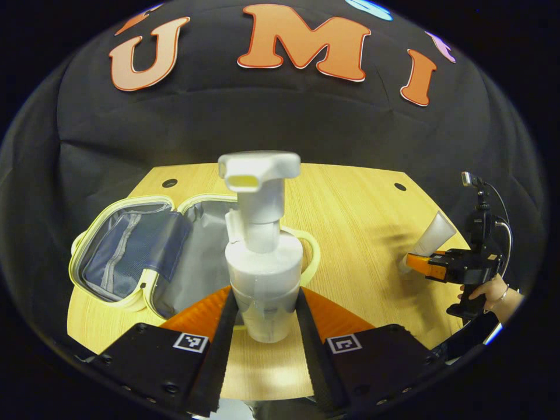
how far is the black cloth wall seen at (268, 128) from the light wooden table seen at (354, 233) in real life 43.0 cm
Compute the norm of the vector from the white pump bottle seen at (262, 256) to the point at (297, 296). 5.4 cm
How far is the point at (232, 134) from the point at (327, 144)? 32.1 cm
Check if the white pump bottle seen at (262, 256) is closer to camera than the light wooden table seen at (354, 233). yes
Is the black cloth wall seen at (268, 128) set back farther from the camera than the point at (297, 296)? yes
distance camera the point at (232, 134) 53.7 cm
Work out how far the point at (261, 198) is from the camera's viewpoint. 8.7 cm
